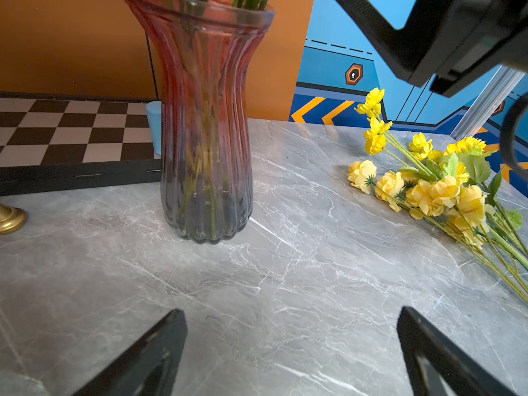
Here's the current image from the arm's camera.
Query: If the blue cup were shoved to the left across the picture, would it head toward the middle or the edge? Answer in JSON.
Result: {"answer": "the edge"}
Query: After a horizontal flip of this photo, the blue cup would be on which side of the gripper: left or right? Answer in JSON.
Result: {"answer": "right"}
